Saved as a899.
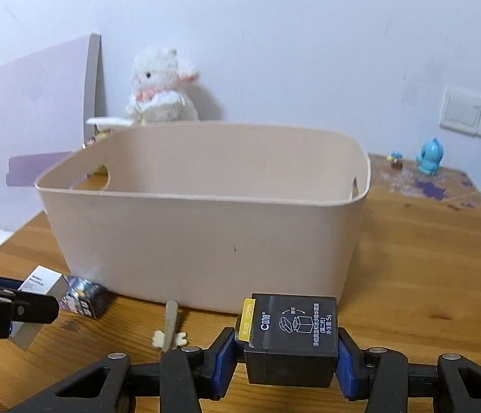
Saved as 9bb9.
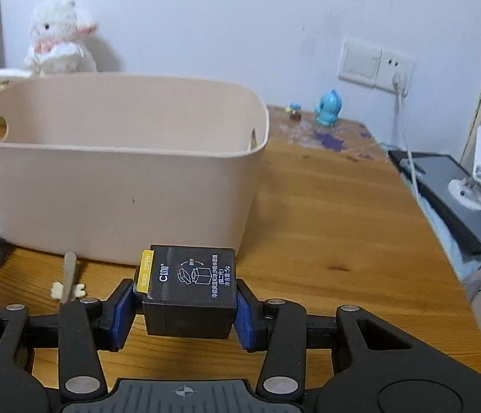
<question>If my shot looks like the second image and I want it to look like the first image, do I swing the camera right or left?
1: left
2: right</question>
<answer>1: left</answer>
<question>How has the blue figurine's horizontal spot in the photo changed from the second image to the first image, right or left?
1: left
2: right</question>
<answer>2: right</answer>
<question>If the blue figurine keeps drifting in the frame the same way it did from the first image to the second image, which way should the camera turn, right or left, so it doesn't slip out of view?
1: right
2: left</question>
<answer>2: left</answer>
